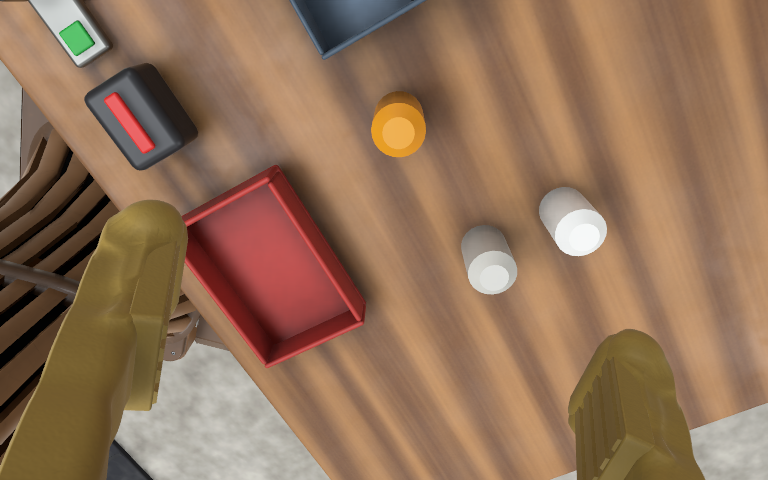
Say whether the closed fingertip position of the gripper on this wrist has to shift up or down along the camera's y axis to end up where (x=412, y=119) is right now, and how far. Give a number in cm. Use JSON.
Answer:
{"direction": "up", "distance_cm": 8.7}

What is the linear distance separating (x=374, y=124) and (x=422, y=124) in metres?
0.028

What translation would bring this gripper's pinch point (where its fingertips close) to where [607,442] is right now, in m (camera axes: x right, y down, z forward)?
(0.042, 0.022, -0.027)

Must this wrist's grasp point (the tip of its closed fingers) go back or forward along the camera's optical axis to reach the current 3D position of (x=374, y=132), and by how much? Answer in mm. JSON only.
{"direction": "forward", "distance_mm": 181}

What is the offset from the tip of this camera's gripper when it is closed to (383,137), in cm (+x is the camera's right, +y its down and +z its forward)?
(-0.2, -7.7, 17.7)

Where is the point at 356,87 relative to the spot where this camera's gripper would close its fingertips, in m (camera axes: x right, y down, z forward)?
(-0.019, -0.117, 0.214)

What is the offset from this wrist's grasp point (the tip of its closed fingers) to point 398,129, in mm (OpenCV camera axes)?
(7, -81, 174)

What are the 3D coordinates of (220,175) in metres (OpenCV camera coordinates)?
(-0.113, -0.045, 0.375)

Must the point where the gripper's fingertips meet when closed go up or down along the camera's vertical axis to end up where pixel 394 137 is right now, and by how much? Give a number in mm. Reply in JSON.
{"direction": "up", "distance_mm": 77}

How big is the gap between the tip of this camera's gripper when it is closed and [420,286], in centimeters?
27.4

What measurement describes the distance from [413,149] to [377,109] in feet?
0.110

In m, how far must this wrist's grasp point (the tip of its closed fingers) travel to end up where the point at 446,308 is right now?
0.285

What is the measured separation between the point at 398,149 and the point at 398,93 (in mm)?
48

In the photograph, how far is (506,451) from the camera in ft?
1.544

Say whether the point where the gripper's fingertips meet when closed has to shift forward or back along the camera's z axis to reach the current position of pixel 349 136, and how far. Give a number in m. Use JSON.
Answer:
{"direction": "forward", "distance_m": 0.227}

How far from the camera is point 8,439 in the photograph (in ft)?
1.777

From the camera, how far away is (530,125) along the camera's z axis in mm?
356

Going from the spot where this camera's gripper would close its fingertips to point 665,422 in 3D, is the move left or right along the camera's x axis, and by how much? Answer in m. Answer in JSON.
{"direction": "right", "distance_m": 0.055}

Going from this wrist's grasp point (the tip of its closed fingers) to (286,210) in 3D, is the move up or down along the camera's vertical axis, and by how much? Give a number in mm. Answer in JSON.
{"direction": "up", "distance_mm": 38}

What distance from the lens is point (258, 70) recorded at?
1.136 ft
